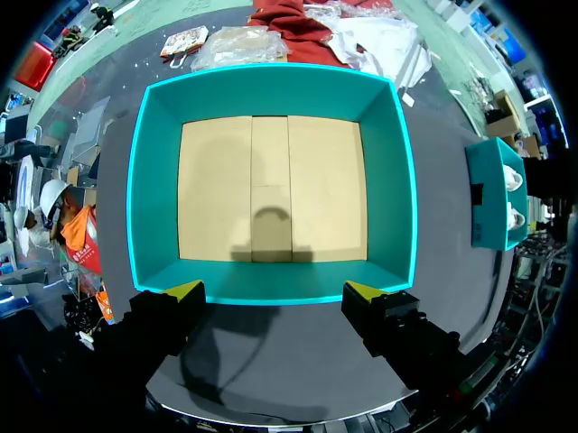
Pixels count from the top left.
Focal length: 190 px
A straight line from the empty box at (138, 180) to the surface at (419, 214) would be 52.0 cm long.
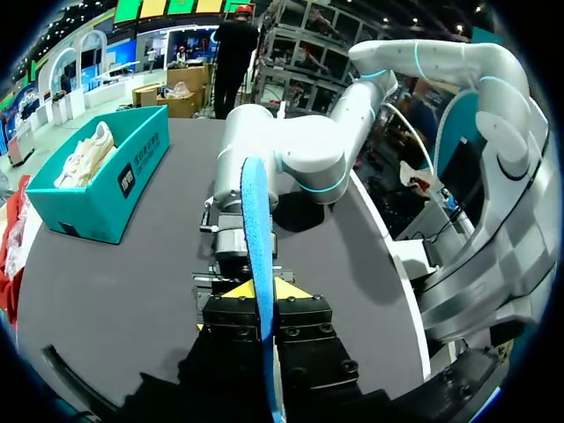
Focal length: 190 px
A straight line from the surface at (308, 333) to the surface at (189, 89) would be 300.2 cm long.
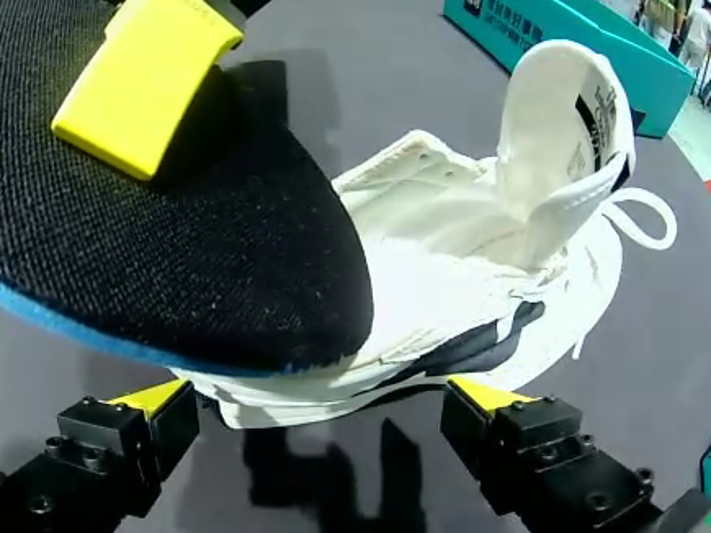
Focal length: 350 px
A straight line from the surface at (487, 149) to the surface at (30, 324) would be 44.5 cm long.
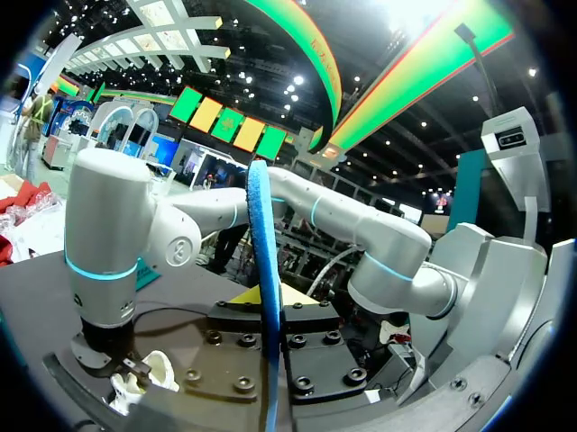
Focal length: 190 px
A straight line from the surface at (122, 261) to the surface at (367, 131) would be 633.3 cm long.
